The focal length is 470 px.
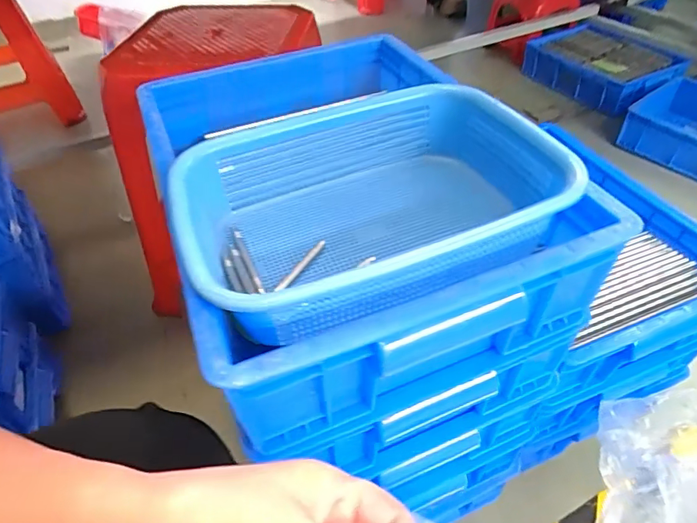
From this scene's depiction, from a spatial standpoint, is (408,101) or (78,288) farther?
(78,288)

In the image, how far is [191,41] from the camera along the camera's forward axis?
0.72 metres

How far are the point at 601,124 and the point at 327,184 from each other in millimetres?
1355

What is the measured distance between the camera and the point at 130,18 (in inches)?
60.71

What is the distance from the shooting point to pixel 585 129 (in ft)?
4.96

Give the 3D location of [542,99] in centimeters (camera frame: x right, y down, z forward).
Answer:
(65.1, -54.3, 157.4)

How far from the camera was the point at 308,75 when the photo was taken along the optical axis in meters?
0.56

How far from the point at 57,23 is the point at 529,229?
6.611ft

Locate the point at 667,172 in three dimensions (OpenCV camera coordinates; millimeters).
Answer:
(847, -236, 1247)

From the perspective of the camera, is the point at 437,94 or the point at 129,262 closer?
the point at 437,94

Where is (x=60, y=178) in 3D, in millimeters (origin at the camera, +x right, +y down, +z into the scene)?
(-799, -229, 1302)

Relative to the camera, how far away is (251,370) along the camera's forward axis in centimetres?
25.7

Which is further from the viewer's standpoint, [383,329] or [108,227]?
[108,227]

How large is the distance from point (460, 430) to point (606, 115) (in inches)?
54.34

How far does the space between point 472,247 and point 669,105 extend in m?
1.44

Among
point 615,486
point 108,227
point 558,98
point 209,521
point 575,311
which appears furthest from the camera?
point 558,98

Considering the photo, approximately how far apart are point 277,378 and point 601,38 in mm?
1833

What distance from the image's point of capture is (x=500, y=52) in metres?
1.68

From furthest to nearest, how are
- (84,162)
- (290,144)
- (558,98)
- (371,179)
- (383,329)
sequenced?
(558,98) > (84,162) > (371,179) > (290,144) > (383,329)

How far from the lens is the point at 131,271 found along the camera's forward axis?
120.6 centimetres

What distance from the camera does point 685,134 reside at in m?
1.16

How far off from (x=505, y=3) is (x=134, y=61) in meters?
1.68

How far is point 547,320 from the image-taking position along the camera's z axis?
38.1 centimetres
